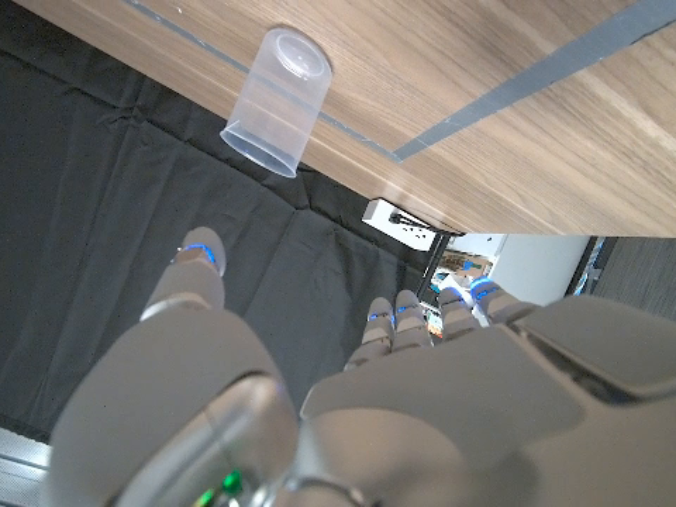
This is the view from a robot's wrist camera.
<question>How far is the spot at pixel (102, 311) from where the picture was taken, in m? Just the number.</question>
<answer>0.71</answer>
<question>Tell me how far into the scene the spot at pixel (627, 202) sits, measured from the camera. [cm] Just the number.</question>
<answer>28</answer>
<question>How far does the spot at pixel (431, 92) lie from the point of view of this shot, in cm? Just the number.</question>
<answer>26</answer>
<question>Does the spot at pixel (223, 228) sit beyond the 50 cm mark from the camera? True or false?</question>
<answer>True</answer>
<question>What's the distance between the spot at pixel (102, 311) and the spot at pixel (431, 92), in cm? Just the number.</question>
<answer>82</answer>
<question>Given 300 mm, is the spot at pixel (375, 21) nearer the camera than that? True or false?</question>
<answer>True</answer>
